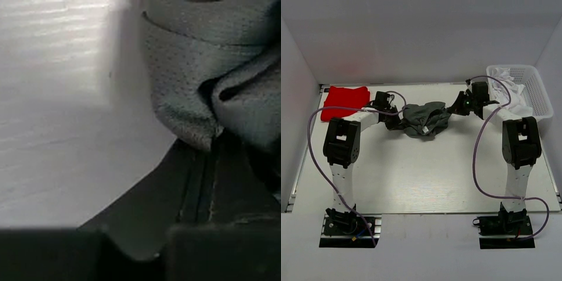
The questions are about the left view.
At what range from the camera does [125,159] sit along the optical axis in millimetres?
149

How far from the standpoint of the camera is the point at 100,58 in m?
0.130

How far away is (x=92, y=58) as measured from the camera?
129 millimetres

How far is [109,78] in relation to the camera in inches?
5.26

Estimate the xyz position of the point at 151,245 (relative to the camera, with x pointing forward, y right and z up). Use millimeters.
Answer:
(73, 2, -13)

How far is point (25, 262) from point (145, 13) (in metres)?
0.091

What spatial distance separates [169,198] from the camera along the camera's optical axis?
0.311 feet

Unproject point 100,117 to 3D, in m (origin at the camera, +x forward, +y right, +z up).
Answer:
(0.139, -0.010, 0.006)

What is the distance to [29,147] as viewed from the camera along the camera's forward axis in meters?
0.136

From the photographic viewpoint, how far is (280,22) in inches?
4.41

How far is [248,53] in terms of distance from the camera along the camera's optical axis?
11.4 centimetres

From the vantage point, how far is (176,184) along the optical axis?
0.334 ft

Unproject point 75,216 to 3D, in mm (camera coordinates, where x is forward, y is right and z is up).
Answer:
(153, -17, -20)
